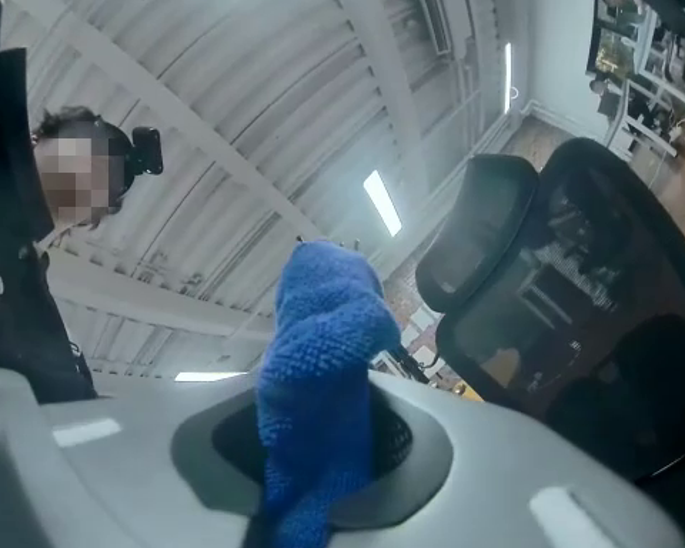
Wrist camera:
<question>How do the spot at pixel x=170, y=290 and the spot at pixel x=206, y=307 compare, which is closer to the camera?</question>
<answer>The spot at pixel x=170, y=290</answer>
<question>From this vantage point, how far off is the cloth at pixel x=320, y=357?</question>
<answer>7 centimeters</answer>
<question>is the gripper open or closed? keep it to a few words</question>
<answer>can't tell, its jaws aren't clearly visible</answer>
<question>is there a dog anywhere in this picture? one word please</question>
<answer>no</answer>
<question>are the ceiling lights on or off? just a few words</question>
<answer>they're switched on</answer>
